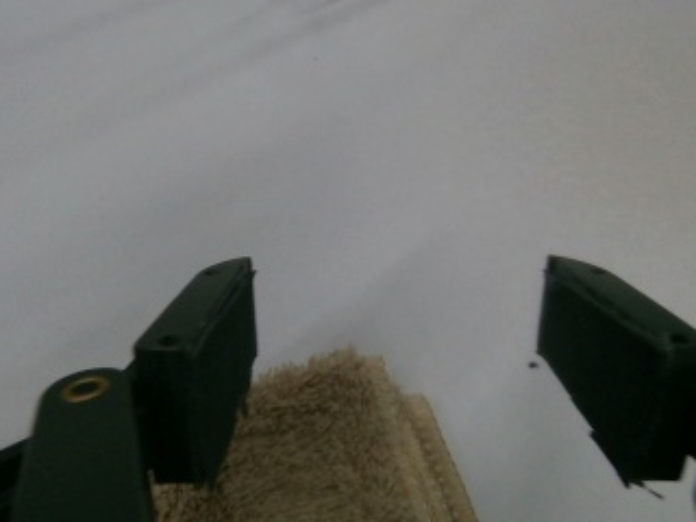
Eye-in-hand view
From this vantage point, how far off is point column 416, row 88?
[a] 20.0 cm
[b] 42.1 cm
a

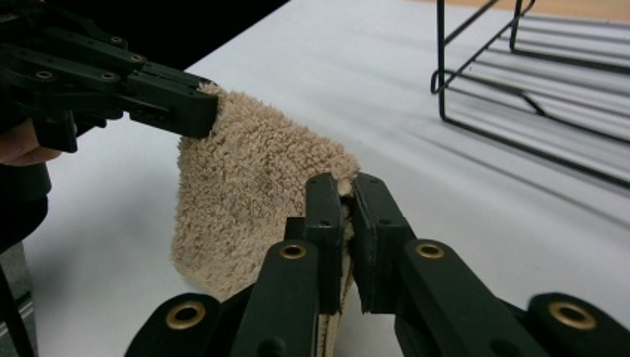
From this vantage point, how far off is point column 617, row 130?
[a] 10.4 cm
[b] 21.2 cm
b

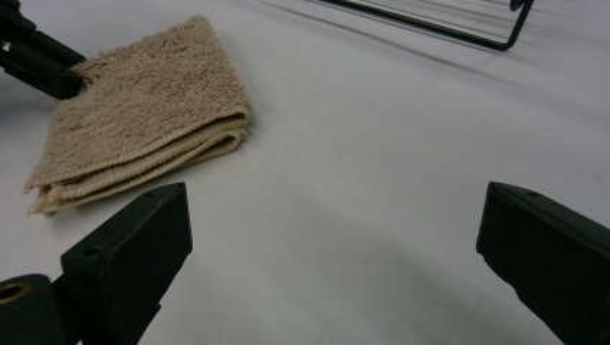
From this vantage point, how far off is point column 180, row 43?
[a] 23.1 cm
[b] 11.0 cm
a

